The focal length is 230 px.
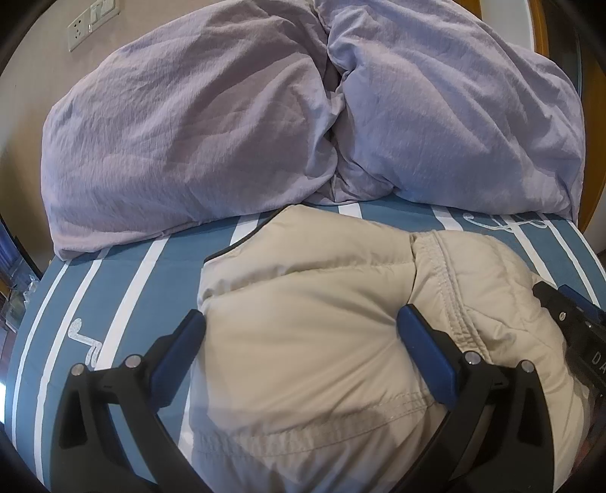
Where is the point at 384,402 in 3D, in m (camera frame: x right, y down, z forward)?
(0.035, 0.065, 0.078)

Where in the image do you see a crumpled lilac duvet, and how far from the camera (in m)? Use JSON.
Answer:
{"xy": [303, 113], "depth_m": 0.247}

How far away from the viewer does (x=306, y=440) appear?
0.227 feet

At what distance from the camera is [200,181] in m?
0.245

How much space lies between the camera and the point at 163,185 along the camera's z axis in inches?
9.32

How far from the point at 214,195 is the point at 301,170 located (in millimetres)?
112

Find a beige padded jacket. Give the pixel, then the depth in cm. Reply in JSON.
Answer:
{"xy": [322, 322], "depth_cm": 9.6}

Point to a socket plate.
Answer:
[91, 22]

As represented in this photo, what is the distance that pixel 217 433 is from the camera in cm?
7.4

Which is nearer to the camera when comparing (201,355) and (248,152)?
(201,355)

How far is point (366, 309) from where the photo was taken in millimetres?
102

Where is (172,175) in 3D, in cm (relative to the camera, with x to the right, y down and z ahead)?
(-15.1, -8.4, 23.3)

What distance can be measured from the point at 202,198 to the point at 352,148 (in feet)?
0.642

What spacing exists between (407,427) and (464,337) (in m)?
0.051

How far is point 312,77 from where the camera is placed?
0.233 metres

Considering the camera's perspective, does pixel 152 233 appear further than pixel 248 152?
Yes

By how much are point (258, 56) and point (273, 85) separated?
0.153 ft

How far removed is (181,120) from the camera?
8.09 inches

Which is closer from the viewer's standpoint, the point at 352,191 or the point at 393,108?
the point at 393,108

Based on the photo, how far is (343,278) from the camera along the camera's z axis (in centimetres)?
10.7
